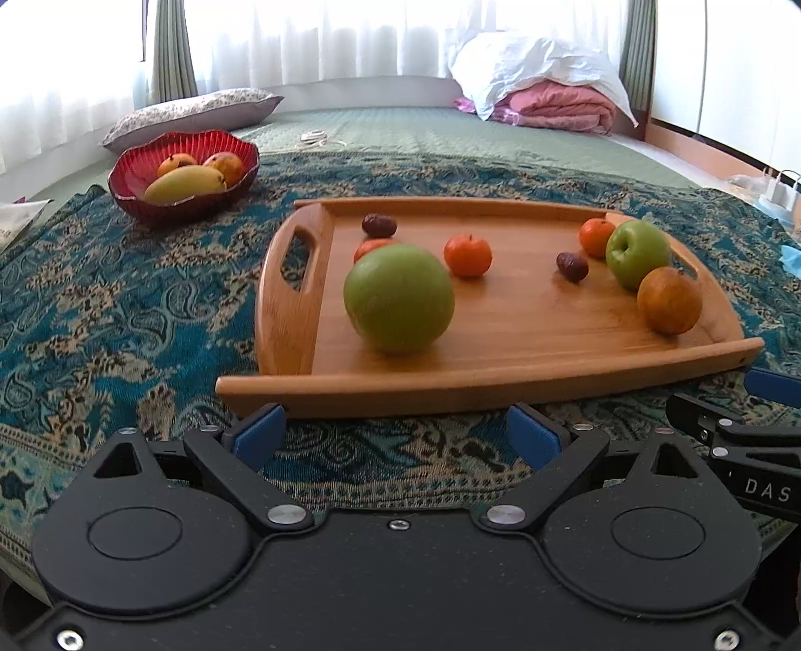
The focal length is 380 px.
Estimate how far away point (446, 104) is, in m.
1.511
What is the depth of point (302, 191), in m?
0.451
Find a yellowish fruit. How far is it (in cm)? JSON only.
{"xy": [181, 184], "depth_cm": 37.4}
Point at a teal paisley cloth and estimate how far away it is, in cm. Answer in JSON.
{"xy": [123, 322], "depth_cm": 24.1}
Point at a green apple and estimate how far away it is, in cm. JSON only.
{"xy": [399, 292], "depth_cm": 17.9}
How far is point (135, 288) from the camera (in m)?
0.279
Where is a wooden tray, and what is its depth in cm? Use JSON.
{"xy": [529, 335], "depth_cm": 22.5}
